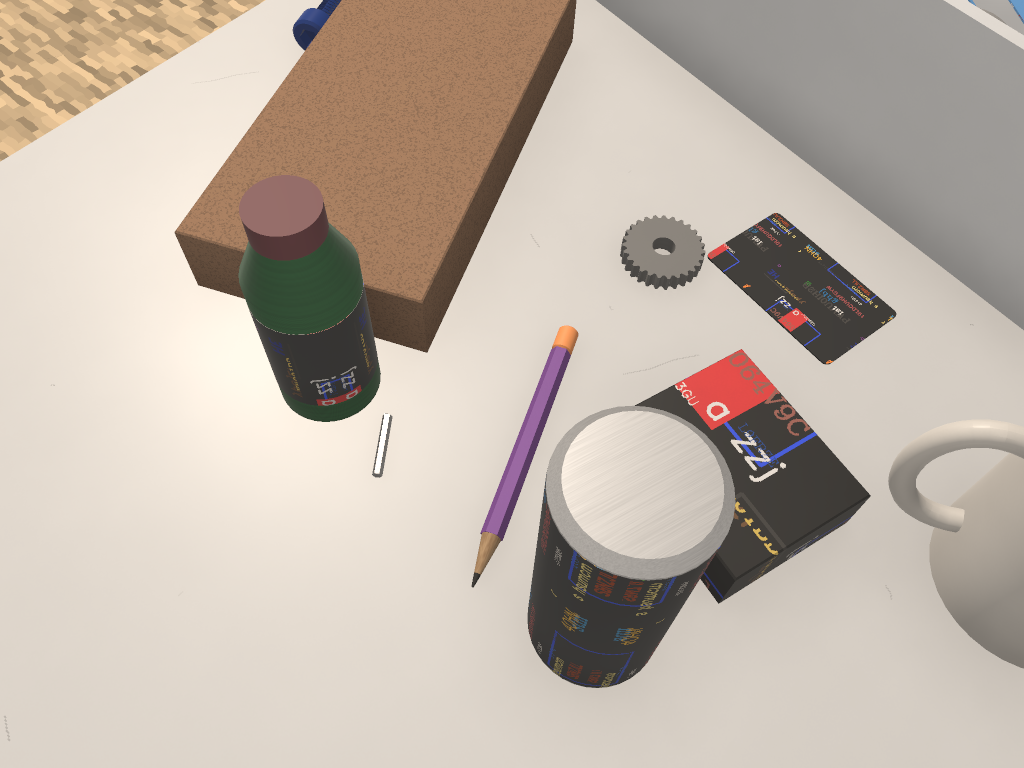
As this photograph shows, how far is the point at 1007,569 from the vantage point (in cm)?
31.8

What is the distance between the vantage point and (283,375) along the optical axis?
14.62 inches

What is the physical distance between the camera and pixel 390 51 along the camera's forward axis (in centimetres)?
47.5

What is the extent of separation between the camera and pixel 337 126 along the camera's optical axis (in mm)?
442

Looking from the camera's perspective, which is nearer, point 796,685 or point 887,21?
point 796,685

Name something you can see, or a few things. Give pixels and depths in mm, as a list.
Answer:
- can (623, 540): 229 mm
- bottle (307, 300): 326 mm

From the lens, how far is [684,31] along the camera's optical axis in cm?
52.0

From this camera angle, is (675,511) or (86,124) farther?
(86,124)

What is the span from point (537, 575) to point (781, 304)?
22.5 cm

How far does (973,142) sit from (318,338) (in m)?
0.32

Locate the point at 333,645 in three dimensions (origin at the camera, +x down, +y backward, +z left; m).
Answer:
(0.104, -0.345, 0.071)

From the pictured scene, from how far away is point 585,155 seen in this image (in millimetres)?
494

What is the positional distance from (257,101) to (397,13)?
9.8 cm

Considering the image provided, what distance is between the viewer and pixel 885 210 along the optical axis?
46.8 centimetres

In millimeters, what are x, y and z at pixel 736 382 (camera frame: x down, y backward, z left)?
(-1, -380, -99)

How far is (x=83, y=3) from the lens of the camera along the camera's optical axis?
151.4cm

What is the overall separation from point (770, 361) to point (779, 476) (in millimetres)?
84

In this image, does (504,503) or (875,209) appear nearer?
(504,503)
